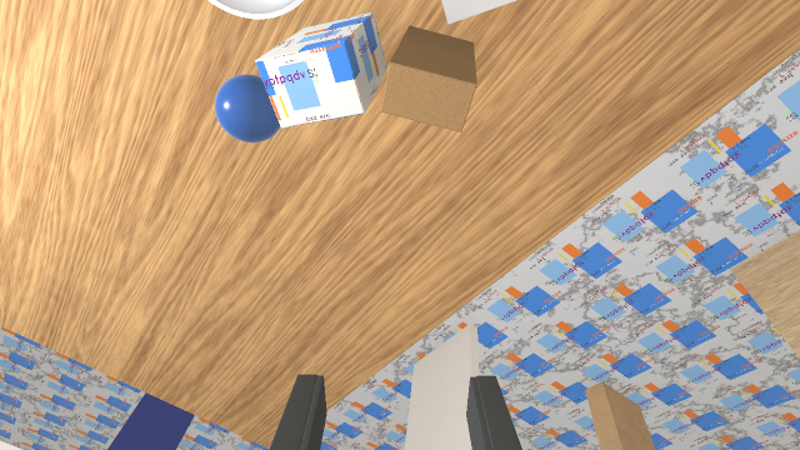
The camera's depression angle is 54°.
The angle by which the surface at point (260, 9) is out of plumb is 47°.
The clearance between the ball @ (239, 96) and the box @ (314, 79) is 0.04 m.
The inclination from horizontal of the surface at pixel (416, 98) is 0°.
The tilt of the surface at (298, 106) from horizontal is 0°.
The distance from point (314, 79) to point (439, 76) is 0.09 m.
